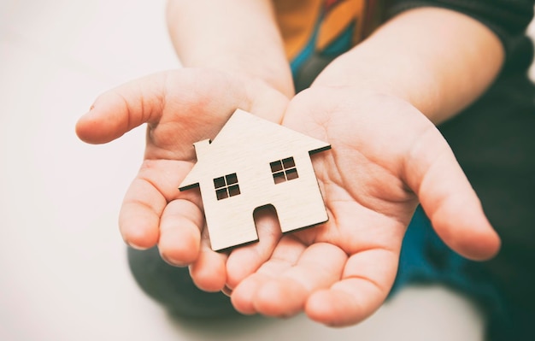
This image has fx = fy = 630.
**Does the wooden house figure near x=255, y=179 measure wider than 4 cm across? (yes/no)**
yes

